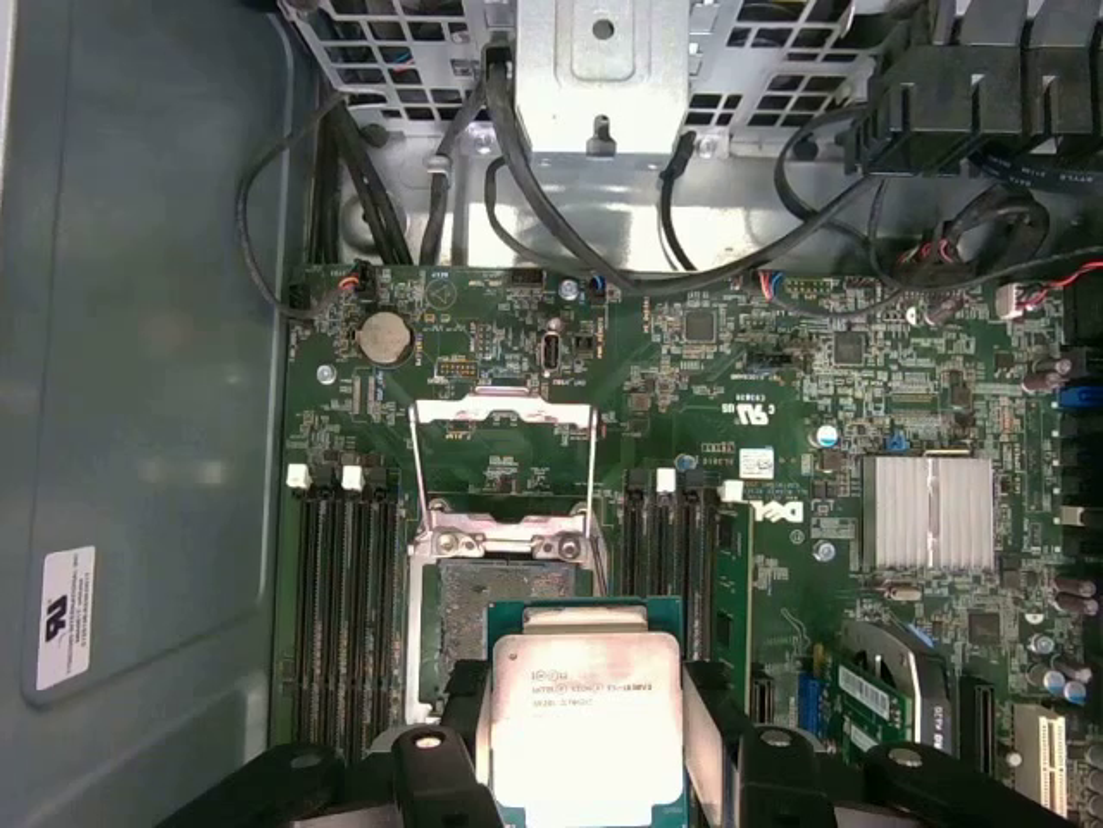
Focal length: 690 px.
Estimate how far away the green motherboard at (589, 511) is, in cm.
26.5
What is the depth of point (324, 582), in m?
0.263
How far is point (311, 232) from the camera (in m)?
0.285
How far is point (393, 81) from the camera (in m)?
0.253
